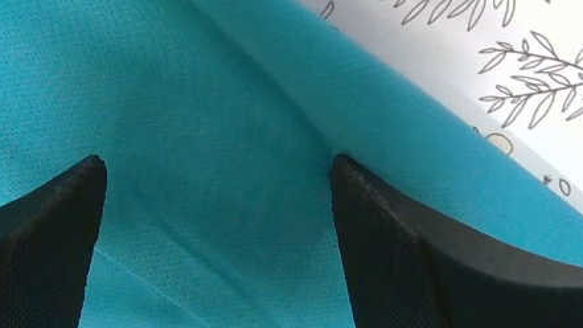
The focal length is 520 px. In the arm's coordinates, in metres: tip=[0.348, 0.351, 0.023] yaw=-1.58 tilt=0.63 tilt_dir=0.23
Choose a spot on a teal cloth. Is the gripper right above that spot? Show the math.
Teal cloth: at (7, 19)
Where the gripper would land: (219, 162)
Offset right in the image ≈ -0.061 m
Offset up in the image ≈ 0.040 m
Image right, in the arm's axes = (cos(yaw), sin(yaw)) = (cos(-1.58), sin(-1.58)) = (-0.009, -1.000)
Image up, in the arm's axes = (-sin(yaw), cos(yaw)) = (1.000, -0.009)
Move = offset right × image right + offset up × image up = -0.061 × (-0.009, -1.000) + 0.040 × (1.000, -0.009) = (0.041, 0.061) m
Target = tip + move = (0.348, 0.351) + (0.041, 0.061) = (0.389, 0.412) m
Length of the move = √(0.041² + 0.061²) = 0.073 m
Lined up (within 0.02 m)? 0.073 ≥ 0.02, so no
